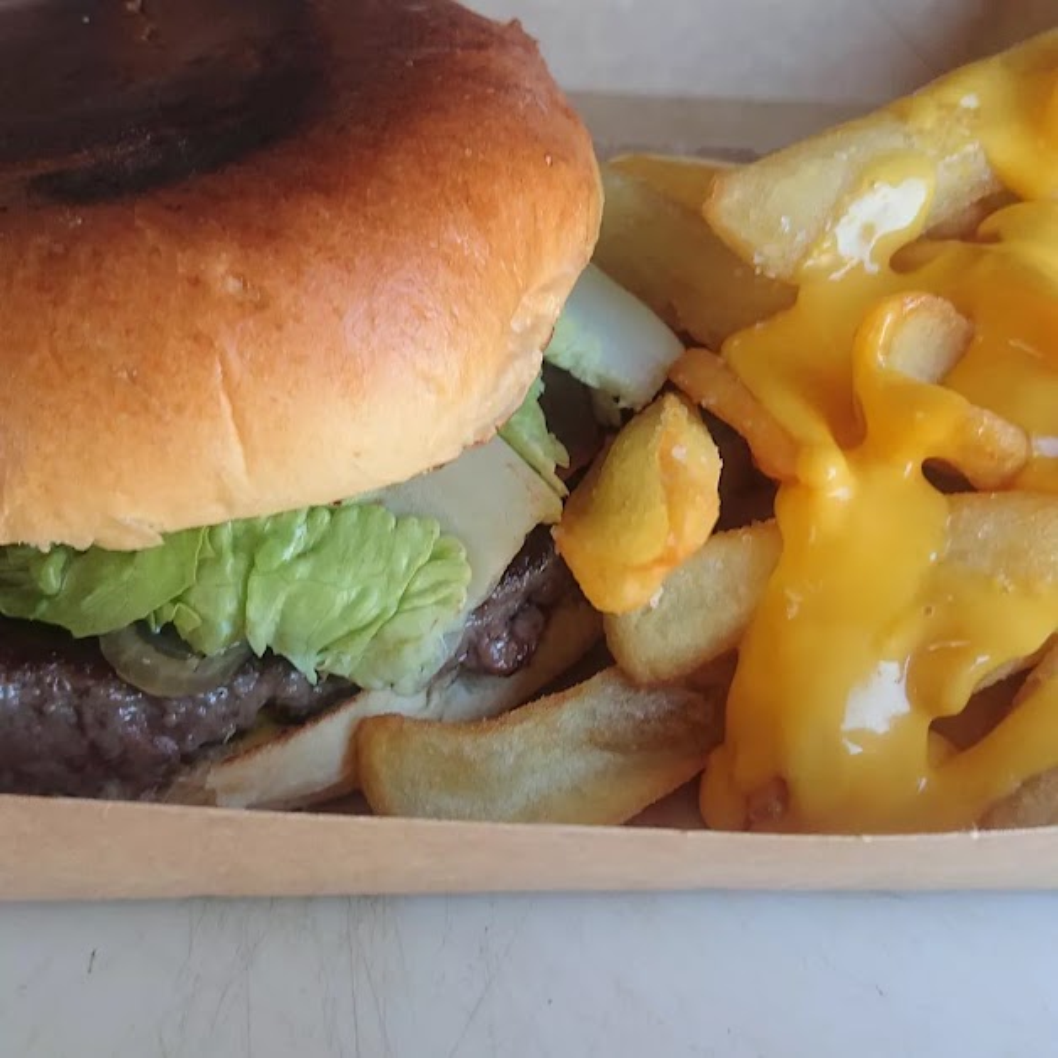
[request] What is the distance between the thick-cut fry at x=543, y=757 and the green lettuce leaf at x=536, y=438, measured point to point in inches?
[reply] Going straight from the thick-cut fry at x=543, y=757 to the green lettuce leaf at x=536, y=438 covers 2.1 inches.
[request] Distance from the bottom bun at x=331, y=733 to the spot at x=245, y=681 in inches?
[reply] The Euclidean distance from the spot at x=245, y=681 to the bottom bun at x=331, y=733 measures 0.6 inches.
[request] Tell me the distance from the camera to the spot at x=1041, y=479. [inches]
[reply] In this image, the depth of the spot at x=1041, y=479 is roughly 12.5 inches.
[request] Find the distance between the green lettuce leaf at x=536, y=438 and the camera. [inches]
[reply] The green lettuce leaf at x=536, y=438 appears at a camera distance of 13.0 inches.
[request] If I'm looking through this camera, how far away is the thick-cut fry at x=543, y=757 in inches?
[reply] The thick-cut fry at x=543, y=757 has a depth from the camera of 12.3 inches.
